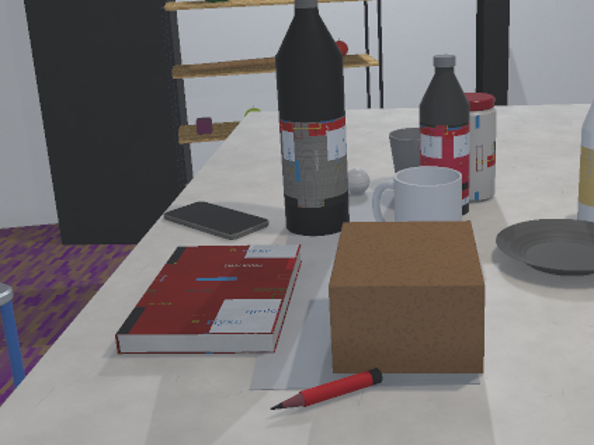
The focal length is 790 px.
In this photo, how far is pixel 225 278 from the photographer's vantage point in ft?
2.92

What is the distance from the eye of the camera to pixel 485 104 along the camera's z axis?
109.2 cm

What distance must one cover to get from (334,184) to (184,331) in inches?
13.44

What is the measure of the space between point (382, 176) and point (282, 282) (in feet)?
1.56

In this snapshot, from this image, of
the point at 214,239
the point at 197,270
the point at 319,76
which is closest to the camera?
the point at 197,270

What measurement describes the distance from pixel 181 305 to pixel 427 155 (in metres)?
0.42

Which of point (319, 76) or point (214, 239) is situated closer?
point (319, 76)

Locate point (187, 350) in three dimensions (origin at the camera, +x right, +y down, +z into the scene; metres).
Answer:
(-0.105, 0.123, 0.781)

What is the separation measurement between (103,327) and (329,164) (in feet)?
1.16

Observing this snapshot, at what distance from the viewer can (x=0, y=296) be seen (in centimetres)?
196.4

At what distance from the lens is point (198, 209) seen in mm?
1163

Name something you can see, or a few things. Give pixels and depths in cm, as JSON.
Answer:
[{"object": "book", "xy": [214, 302], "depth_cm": 83.3}, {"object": "marker", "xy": [332, 389], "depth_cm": 68.1}, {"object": "bottle", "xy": [445, 124], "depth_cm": 104.1}, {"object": "box", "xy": [407, 298], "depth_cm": 68.9}]

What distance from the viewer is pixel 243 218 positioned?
43.95 inches

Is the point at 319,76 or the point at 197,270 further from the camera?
the point at 319,76

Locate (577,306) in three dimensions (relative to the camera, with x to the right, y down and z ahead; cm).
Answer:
(29.5, 8.9, 81.6)

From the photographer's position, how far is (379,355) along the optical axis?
71.3 cm

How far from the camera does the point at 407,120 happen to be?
1670 mm

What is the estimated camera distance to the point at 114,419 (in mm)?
687
